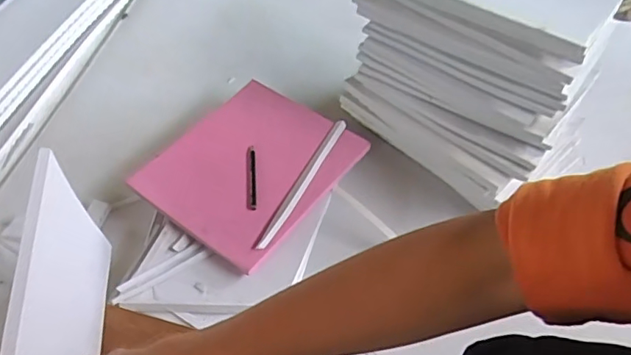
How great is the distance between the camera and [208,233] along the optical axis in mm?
660

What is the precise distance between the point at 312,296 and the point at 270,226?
38.5cm

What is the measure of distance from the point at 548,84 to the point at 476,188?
0.149 metres

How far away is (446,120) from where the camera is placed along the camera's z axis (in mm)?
741

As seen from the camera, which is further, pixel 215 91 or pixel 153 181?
pixel 215 91

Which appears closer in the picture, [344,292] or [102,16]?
[344,292]

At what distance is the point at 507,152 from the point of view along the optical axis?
71.6cm

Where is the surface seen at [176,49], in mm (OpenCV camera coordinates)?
(-269, -243, 1028)

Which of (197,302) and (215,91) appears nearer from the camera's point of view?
(197,302)

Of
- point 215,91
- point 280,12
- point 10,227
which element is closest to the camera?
point 10,227

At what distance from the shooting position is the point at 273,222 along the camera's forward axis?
679 millimetres

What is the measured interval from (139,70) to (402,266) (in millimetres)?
835

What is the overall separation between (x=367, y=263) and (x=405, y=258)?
0.021 m

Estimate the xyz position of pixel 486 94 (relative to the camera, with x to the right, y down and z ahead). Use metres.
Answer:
(0.212, -0.102, 0.712)

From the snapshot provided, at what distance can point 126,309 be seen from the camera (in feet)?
1.940

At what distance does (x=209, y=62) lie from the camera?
1022 mm

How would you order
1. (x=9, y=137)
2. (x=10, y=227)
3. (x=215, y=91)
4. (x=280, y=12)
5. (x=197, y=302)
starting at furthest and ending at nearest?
(x=280, y=12), (x=215, y=91), (x=9, y=137), (x=10, y=227), (x=197, y=302)

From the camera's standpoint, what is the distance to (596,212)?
10.01 inches

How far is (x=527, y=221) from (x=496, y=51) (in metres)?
0.458

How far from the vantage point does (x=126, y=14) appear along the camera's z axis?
102.4cm

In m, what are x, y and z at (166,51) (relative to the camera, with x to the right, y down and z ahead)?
(-0.288, -0.240, 1.025)

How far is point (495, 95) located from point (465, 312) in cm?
45.8

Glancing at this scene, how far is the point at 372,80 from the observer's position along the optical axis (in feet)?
2.574
